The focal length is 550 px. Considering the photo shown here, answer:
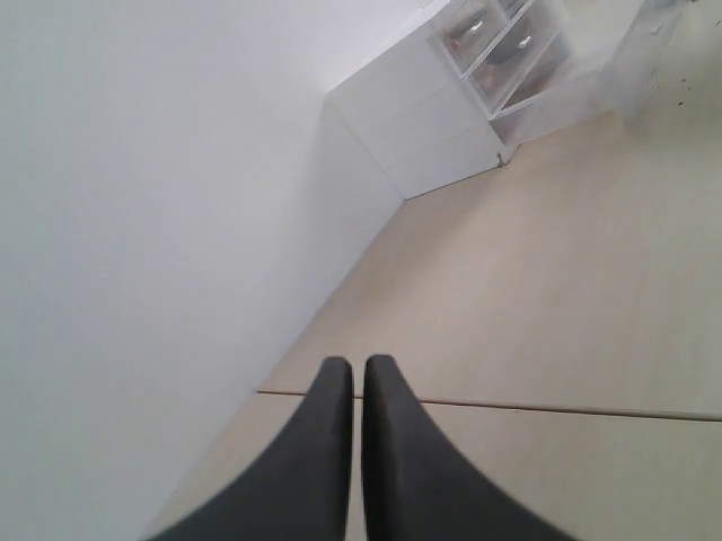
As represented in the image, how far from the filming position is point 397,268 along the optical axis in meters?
0.67

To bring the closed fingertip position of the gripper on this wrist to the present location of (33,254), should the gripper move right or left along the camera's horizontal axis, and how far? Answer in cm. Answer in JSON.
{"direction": "left", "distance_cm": 30.8}

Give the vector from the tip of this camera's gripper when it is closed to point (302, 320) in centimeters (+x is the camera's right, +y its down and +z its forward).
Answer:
(-7.2, 6.0, 59.4)

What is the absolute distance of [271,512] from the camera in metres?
0.06

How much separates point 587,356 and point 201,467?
0.43 metres

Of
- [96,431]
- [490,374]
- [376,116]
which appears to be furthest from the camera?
[376,116]

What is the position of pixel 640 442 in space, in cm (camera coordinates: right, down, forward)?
(13.7, 9.4, 27.4)

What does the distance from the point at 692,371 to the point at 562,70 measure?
0.55 m

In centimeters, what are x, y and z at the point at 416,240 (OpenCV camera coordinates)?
(7.2, -1.1, 69.6)

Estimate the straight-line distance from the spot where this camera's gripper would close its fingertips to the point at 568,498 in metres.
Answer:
0.21

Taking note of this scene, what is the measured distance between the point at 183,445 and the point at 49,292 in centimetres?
21.3

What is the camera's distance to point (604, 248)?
422 millimetres

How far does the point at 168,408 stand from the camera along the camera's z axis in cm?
59.9

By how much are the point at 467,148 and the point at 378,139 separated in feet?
0.44

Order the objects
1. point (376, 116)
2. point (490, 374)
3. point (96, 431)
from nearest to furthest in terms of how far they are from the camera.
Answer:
point (490, 374)
point (96, 431)
point (376, 116)

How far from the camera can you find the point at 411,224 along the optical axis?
76.2cm

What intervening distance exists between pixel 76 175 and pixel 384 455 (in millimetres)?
569

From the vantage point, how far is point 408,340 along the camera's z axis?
1.677ft

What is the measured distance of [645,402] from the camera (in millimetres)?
291

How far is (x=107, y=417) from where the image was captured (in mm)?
562

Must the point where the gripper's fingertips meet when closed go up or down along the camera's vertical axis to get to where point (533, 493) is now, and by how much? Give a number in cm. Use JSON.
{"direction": "down", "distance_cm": 9.5}

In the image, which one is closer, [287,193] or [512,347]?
[512,347]

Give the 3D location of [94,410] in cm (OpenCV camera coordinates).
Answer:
(-26.2, 16.0, 55.5)

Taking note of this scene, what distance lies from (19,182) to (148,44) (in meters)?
0.20

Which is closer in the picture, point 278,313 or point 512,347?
point 512,347

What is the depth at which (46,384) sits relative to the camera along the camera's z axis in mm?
532
